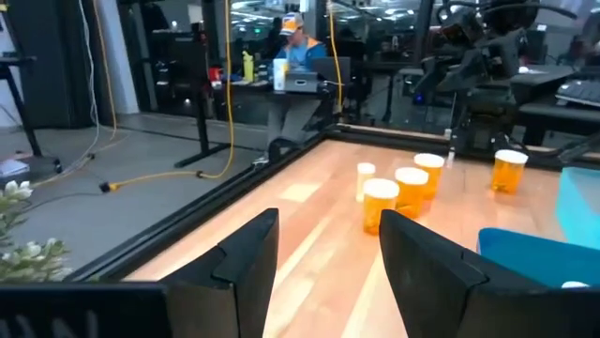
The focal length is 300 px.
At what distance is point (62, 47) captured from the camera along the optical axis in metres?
3.533

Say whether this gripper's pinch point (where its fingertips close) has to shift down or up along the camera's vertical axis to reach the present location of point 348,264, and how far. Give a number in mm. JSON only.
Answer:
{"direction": "down", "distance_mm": 88}

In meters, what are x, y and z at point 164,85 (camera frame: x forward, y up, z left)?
(2.693, 0.767, 1.234)

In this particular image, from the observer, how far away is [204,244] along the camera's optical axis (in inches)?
15.00

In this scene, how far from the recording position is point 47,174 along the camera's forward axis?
109.15 inches

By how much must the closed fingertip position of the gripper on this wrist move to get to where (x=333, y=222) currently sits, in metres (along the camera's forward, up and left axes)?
(0.327, -0.053, -0.034)

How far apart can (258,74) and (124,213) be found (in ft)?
4.809

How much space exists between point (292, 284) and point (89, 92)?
4687 millimetres

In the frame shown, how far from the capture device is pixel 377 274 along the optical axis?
334 millimetres

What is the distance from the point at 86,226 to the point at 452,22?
7.587ft

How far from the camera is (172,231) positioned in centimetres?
38.4

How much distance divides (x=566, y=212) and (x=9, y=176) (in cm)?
347.7

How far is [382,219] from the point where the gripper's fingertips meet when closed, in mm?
18

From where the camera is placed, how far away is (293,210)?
1.527 ft

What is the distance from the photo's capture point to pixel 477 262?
6.7 centimetres

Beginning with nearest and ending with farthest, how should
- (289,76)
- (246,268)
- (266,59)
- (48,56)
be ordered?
(246,268) < (289,76) < (266,59) < (48,56)

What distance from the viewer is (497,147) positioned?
65.2cm

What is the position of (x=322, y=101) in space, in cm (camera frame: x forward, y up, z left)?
(249.0, 57.4, -16.5)

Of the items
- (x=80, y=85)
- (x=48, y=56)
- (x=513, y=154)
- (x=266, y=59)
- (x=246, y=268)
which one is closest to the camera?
(x=246, y=268)

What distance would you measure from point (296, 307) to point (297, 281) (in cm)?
3.5

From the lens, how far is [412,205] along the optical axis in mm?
438

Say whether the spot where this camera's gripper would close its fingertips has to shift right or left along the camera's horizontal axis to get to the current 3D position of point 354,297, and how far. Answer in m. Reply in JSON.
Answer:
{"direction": "right", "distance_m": 0.042}

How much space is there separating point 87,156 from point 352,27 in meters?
3.083

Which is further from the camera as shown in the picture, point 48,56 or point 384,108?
point 48,56

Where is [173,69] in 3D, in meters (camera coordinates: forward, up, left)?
(2.566, 0.874, 1.096)

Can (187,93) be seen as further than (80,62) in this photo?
No

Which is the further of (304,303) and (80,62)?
(80,62)
